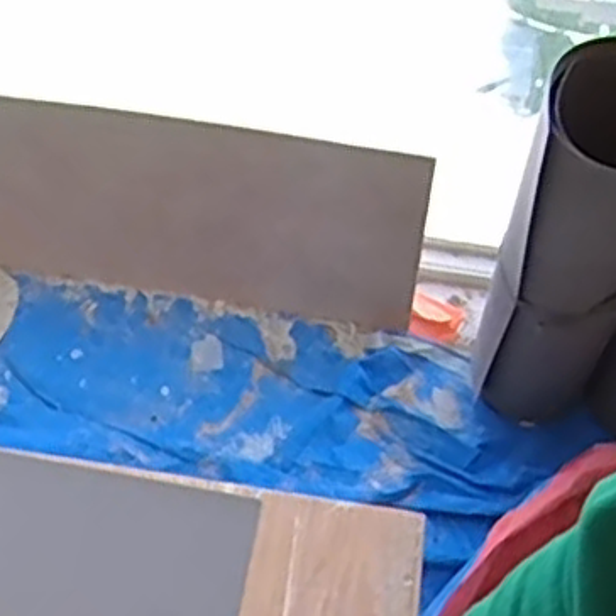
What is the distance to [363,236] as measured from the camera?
1603mm

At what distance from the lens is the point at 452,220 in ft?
5.675

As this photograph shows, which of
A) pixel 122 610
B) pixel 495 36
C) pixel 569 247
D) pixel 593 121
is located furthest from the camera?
pixel 495 36

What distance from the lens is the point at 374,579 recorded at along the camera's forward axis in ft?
2.640

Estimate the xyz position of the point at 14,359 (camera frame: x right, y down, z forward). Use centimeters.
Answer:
(-49.7, 8.7, 165.5)

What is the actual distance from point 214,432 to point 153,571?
2.320 feet

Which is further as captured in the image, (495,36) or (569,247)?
(495,36)

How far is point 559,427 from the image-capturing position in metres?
1.551

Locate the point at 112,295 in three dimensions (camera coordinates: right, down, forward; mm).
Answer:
(-349, -23, 1742)

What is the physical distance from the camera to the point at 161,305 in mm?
1713

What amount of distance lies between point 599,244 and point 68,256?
94.3cm

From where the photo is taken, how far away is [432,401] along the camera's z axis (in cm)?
162.5

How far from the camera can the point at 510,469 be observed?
1.509 m

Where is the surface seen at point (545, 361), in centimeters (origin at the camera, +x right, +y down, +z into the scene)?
(33.7, 7.4, 142.0)

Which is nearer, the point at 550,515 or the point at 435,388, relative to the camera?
the point at 550,515

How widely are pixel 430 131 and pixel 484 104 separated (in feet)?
0.603

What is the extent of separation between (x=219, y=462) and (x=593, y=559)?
3.904 feet

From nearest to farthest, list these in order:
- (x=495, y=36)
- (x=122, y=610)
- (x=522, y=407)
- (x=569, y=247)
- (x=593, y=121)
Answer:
(x=122, y=610), (x=593, y=121), (x=569, y=247), (x=495, y=36), (x=522, y=407)

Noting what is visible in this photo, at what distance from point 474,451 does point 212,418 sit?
1.359 ft

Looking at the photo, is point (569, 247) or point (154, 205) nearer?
point (569, 247)

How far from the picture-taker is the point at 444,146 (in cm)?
161.8

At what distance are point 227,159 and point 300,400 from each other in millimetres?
404

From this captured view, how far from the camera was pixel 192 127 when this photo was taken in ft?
4.952
